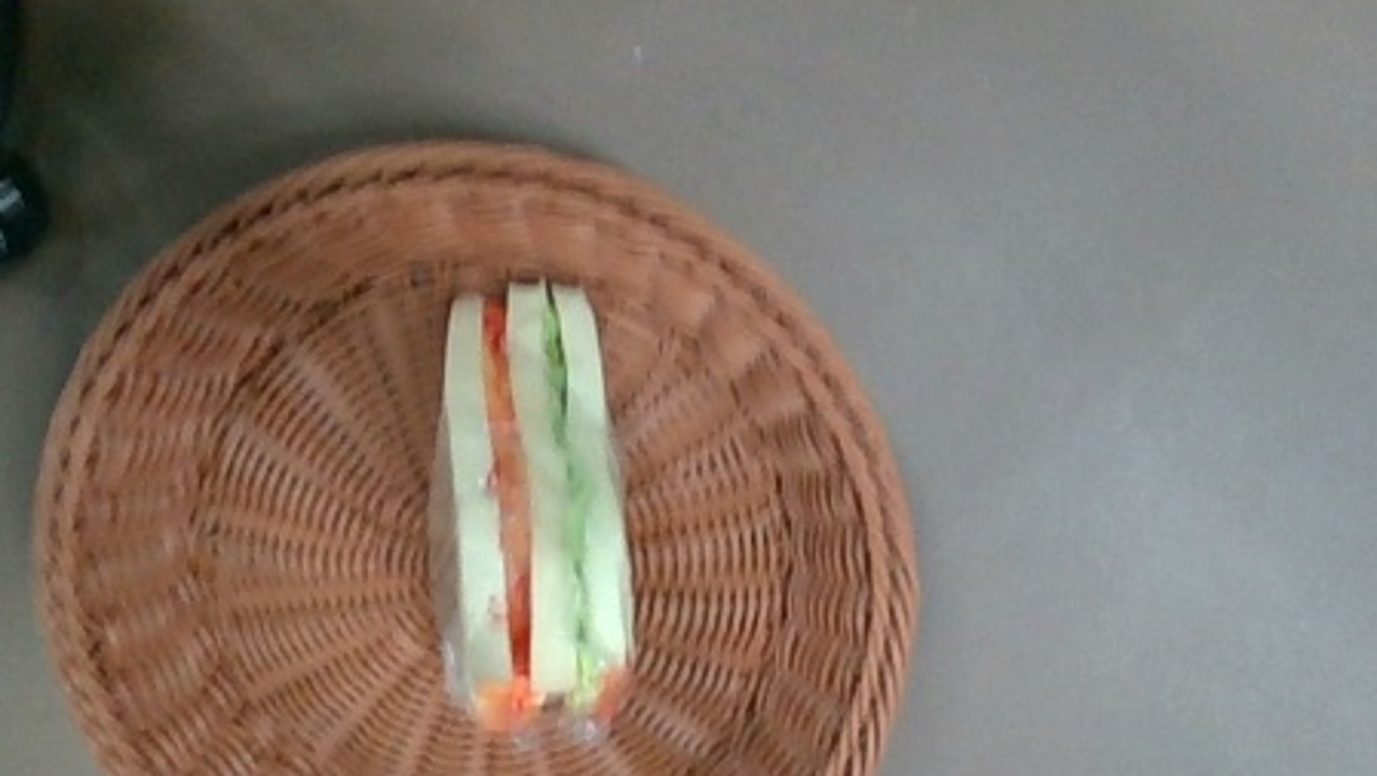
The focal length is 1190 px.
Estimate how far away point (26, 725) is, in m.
0.479
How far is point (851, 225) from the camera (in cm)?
41.0
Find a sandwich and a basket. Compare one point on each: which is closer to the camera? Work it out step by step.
Sandwich: at (532, 559), depth ≈ 33.8 cm
Basket: at (240, 452), depth ≈ 43.0 cm
Compare the depths: 33.8 < 43.0
Answer: sandwich
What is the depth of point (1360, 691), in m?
0.437
